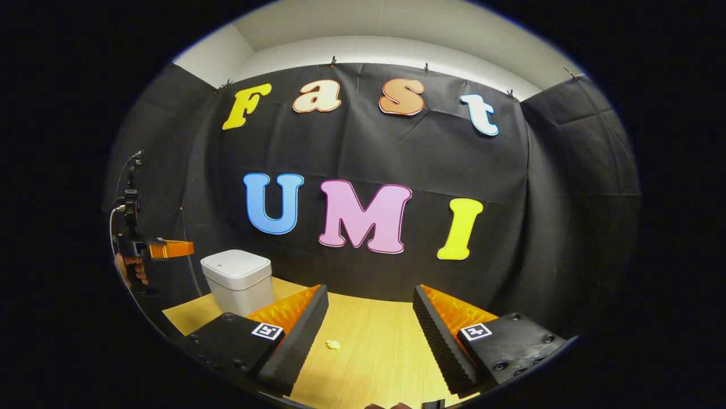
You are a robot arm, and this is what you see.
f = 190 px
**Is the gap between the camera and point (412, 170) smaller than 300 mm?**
no

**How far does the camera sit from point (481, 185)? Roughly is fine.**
I'd estimate 622 mm.

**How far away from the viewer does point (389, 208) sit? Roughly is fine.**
Somewhere near 679 mm.

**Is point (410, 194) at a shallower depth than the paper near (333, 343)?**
no

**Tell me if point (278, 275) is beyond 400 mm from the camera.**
yes

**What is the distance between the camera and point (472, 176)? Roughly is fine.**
Looks like 625 mm.

